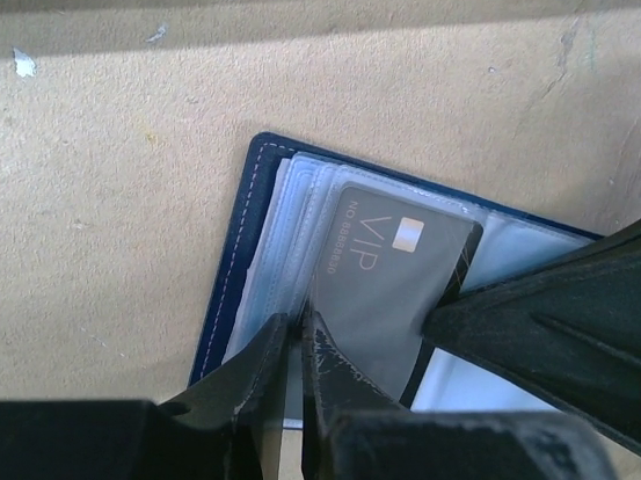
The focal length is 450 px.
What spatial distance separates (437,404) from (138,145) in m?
0.151

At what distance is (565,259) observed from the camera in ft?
0.485

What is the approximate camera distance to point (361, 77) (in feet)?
0.503

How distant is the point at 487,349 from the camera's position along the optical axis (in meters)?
0.148

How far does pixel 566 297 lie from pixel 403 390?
7.1cm

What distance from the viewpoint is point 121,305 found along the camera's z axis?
0.475 feet

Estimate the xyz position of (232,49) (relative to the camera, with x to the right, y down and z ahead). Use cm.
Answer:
(-2.7, -5.9, 13.9)

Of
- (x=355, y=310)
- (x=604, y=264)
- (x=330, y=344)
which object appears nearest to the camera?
(x=330, y=344)

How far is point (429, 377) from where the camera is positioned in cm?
17.9

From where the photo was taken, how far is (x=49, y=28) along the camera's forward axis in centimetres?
12.3

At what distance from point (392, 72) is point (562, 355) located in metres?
0.109

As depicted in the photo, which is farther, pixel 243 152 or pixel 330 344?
pixel 243 152

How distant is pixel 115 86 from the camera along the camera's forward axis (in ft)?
0.430

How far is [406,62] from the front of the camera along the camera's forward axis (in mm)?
157

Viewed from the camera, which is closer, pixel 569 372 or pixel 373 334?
pixel 569 372

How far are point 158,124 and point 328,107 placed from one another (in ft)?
0.181

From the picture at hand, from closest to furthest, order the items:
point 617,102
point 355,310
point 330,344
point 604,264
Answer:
point 330,344, point 604,264, point 355,310, point 617,102

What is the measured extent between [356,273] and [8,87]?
0.117 meters

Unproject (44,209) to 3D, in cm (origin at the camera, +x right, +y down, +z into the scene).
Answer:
(-8.2, -0.9, 13.2)

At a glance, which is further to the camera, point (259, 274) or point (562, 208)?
point (562, 208)

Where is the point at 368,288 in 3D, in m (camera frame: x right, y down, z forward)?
(0.017, 0.017, 0.159)

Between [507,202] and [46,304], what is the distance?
0.559ft

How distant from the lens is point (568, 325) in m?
0.139
